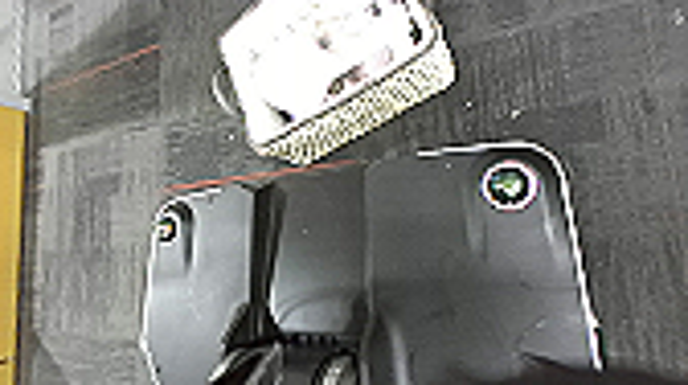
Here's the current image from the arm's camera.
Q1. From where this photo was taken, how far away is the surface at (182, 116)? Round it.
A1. About 102cm

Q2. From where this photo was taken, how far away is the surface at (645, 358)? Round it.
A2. About 55cm

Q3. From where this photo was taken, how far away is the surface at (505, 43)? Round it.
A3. About 67cm

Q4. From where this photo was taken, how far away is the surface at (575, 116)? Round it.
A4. About 61cm

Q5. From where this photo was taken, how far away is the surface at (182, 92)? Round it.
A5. About 103cm

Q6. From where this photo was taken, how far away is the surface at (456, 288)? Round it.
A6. About 41cm

